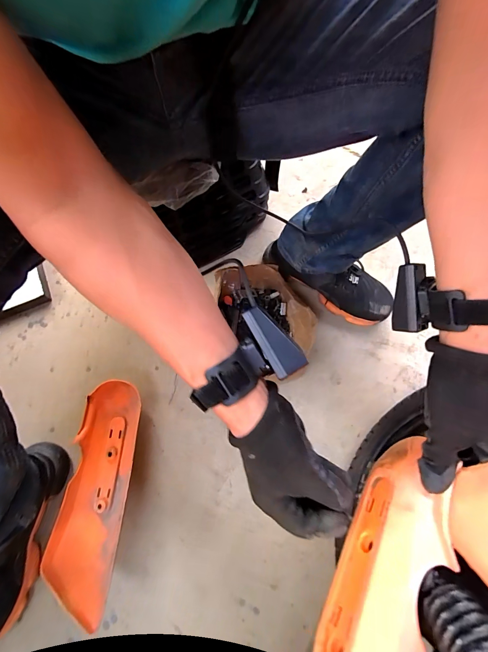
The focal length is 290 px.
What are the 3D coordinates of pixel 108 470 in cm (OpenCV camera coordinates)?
(-23.9, 25.4, 51.0)

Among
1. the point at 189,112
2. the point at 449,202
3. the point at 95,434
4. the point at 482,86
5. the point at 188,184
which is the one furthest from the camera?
the point at 95,434

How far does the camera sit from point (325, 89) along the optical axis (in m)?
0.28

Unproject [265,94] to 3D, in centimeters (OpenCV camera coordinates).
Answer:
(2.2, -24.1, 30.3)

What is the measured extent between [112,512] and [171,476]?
4.14 inches

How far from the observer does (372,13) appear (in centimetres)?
23.8

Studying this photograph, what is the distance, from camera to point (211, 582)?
467 millimetres

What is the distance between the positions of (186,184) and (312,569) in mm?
653

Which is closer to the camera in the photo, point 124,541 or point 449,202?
point 449,202

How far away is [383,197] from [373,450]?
38.3cm

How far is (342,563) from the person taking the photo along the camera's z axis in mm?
274

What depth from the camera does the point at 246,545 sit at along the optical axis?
48.1 centimetres

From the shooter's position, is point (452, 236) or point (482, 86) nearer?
point (482, 86)

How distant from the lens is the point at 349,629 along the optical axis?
0.762 ft

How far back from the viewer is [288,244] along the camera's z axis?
511mm

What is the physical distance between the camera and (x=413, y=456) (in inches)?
11.29

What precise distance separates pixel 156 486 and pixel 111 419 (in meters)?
0.14

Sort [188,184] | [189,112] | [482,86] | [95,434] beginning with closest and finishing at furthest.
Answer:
[482,86] < [189,112] < [188,184] < [95,434]

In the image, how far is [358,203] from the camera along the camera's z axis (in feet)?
1.26

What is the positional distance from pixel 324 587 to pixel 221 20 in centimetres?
73.6

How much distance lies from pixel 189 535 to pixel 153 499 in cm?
8.3

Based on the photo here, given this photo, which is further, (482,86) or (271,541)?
(271,541)

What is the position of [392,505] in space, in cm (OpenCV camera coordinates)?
(13.6, 16.4, 26.6)
